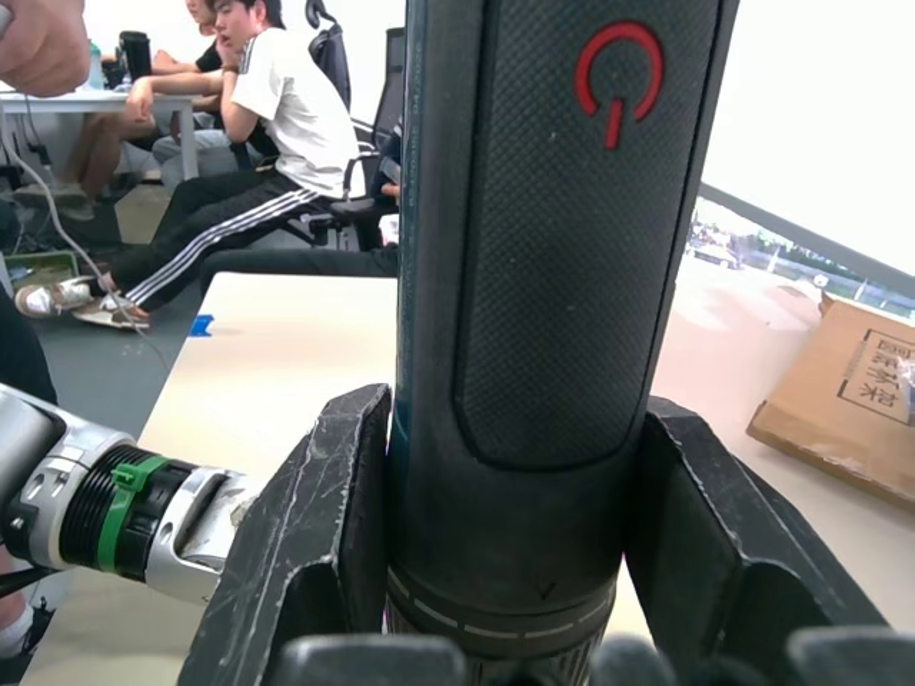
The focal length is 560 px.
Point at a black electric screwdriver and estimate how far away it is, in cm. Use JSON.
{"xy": [561, 115], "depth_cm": 5.6}
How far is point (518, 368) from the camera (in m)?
0.064
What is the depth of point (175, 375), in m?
0.453
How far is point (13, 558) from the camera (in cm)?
24.6
